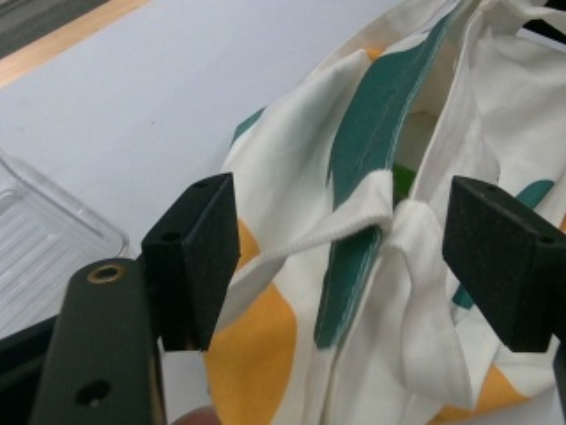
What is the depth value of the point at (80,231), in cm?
27.6 cm
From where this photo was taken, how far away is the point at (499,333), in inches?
3.2 in
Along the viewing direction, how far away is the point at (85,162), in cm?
30.7 cm
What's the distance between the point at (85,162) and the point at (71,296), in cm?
26.9 cm
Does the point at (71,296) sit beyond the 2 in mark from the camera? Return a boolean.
true
